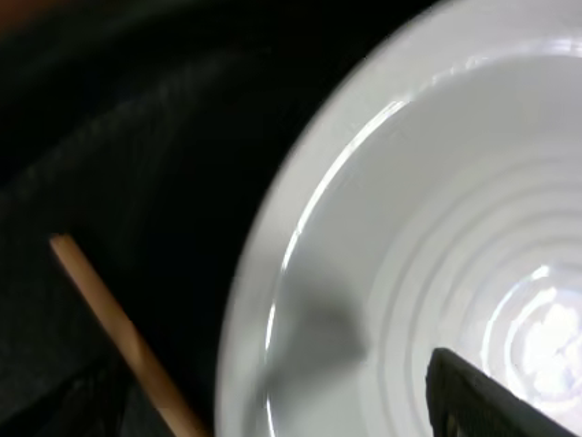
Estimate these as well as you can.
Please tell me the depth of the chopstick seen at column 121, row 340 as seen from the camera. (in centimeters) 10.0 cm
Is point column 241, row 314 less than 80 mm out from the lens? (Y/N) N
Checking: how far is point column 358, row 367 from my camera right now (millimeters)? 113 mm
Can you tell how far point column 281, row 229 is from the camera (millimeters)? 104 mm
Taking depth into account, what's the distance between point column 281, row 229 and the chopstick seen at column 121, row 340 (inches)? 1.7 in
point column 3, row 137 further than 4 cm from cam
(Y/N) Y
